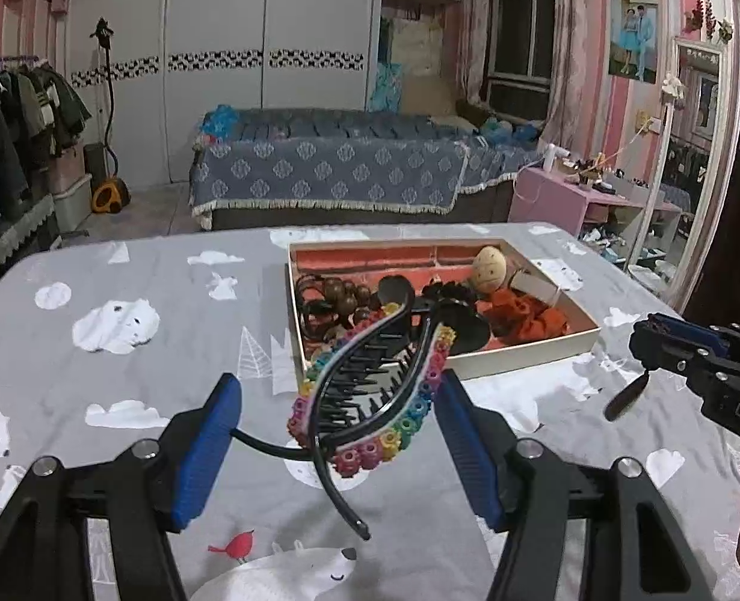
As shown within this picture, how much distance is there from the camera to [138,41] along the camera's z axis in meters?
2.180

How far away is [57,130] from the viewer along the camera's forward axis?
58.00 inches

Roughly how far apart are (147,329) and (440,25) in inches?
163.15

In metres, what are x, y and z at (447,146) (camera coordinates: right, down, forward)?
(0.399, -0.757, 1.701)

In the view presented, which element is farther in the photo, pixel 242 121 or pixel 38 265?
pixel 242 121

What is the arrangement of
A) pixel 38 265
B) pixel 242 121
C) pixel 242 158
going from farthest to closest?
pixel 242 121 → pixel 242 158 → pixel 38 265

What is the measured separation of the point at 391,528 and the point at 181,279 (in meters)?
0.381

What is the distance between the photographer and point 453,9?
292.4 centimetres

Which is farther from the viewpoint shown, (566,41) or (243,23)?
(243,23)

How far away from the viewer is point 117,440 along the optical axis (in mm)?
227

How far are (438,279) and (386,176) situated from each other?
51.16 inches

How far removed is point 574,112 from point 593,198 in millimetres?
950

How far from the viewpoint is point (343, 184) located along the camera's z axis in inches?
62.55

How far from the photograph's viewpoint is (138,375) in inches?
11.33

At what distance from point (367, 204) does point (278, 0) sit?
8.111 feet

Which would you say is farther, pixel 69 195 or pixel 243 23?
pixel 243 23

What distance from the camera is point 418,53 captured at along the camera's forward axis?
3.195 metres

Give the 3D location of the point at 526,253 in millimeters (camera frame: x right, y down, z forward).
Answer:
(265, -76, 584)

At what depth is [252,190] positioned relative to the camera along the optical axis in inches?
57.24

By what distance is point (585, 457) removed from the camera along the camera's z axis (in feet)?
0.848

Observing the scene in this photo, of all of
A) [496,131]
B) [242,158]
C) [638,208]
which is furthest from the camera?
[496,131]

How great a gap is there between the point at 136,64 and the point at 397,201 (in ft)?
9.069

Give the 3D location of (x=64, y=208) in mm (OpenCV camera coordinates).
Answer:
(-2169, -631, 1921)
